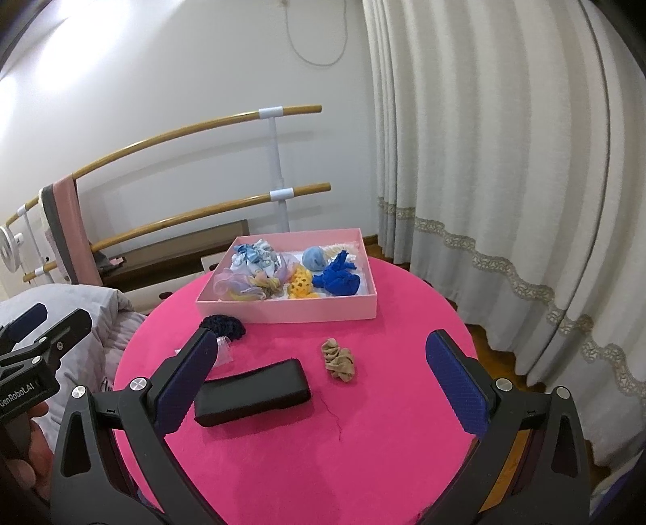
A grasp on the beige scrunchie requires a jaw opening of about 3.6 cm.
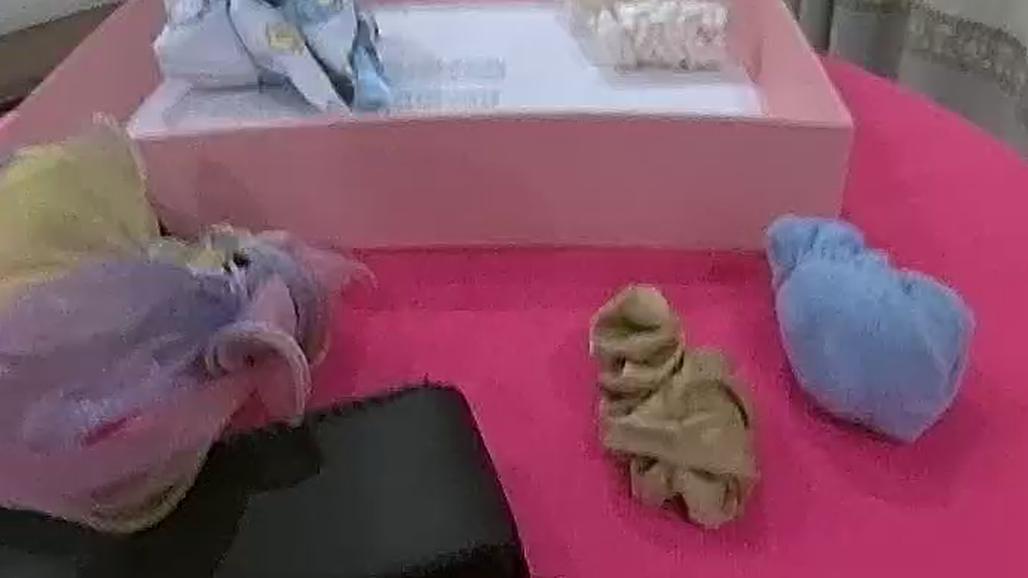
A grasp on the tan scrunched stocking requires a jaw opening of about 3.5 cm.
